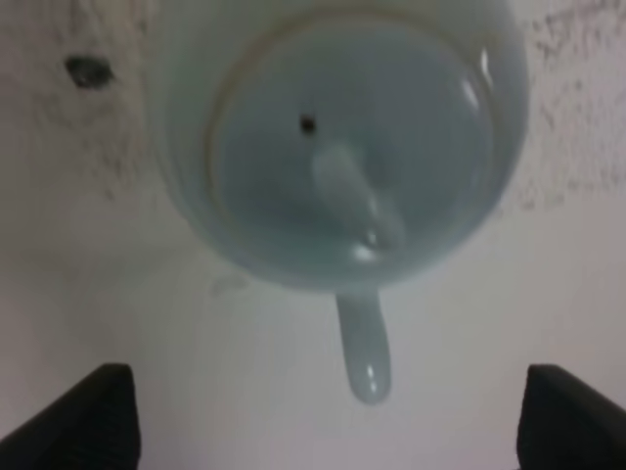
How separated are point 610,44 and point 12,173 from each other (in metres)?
0.173

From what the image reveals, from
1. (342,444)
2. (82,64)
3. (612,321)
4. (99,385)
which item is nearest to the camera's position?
(99,385)

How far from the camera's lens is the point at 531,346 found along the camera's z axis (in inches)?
9.10

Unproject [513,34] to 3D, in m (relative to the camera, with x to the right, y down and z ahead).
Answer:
(0.052, -0.055, 0.162)

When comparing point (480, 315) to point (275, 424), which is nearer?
point (480, 315)

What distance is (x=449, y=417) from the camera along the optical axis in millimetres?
252

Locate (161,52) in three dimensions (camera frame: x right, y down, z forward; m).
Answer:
(-0.041, -0.049, 0.156)

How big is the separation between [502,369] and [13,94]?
195 mm

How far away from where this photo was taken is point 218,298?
0.205 m

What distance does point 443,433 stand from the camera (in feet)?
0.844

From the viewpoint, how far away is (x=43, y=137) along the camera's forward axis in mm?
167

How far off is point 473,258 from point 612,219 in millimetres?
47

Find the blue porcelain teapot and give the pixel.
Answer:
[341,148]

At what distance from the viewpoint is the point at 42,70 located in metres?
0.157

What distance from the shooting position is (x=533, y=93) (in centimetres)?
17.2

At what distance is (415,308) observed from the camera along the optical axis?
215 mm

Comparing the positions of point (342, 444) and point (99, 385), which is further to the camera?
point (342, 444)

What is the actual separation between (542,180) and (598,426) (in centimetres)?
10.9
